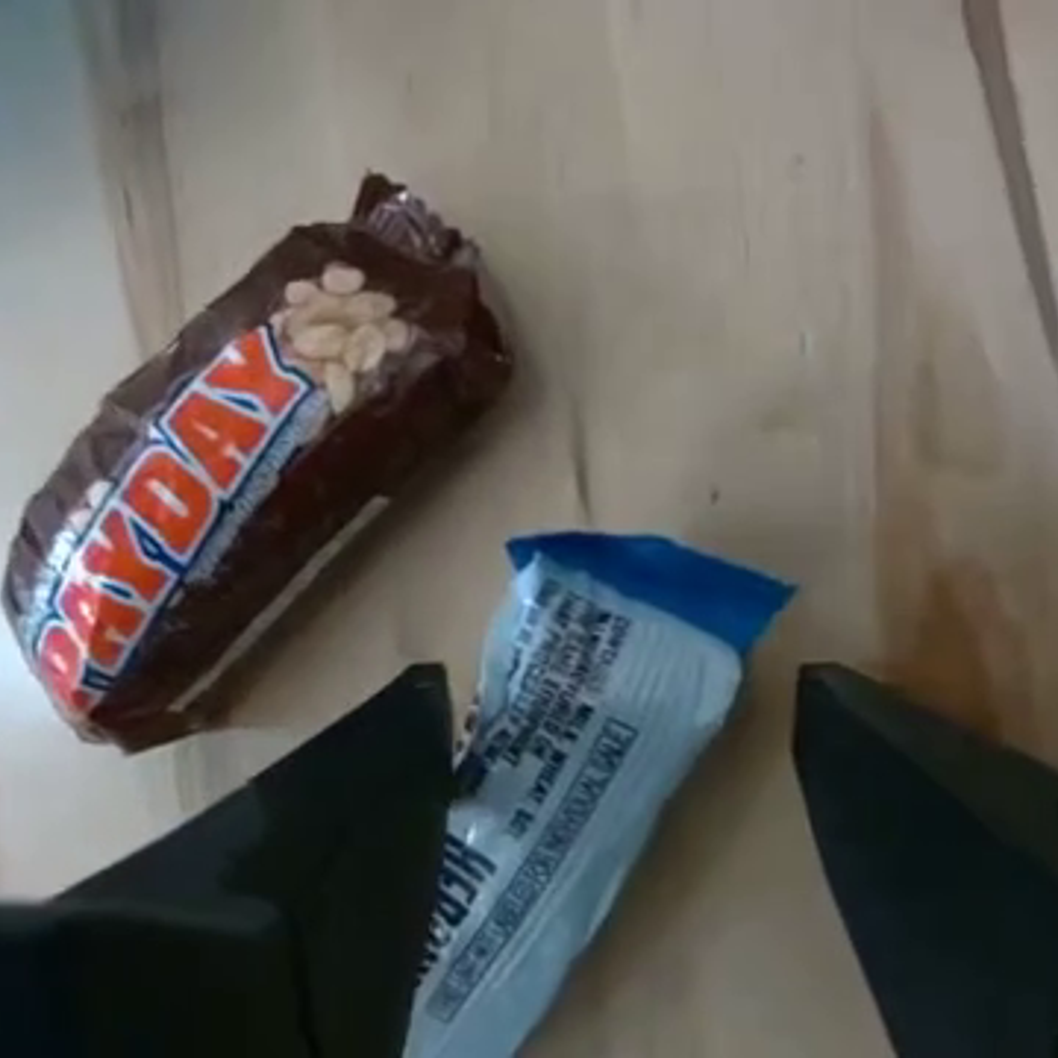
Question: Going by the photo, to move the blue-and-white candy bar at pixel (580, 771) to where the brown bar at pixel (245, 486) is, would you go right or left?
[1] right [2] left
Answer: [2]

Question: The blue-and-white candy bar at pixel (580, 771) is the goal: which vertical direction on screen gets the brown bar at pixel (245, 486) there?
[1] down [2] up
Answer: [1]

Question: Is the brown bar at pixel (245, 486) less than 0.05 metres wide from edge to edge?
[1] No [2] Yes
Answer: [2]

